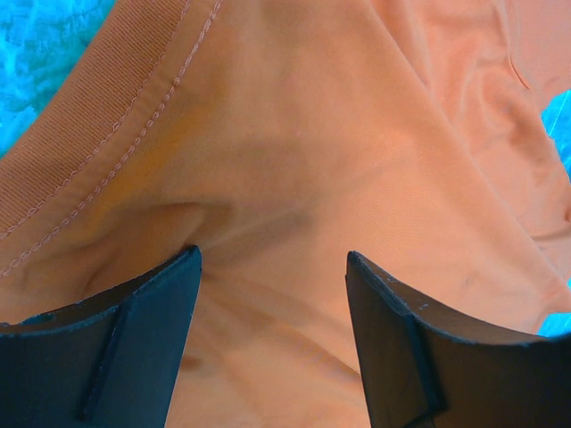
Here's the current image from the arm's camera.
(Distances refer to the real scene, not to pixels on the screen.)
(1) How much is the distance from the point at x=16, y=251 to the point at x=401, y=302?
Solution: 12.1cm.
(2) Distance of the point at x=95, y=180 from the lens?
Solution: 12.1cm.
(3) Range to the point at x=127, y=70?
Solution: 11.5cm.
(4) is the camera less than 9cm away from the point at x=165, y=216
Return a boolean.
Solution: False
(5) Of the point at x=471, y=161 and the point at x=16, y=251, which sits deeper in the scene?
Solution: The point at x=471, y=161.
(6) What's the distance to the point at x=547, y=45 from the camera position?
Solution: 26.1cm.
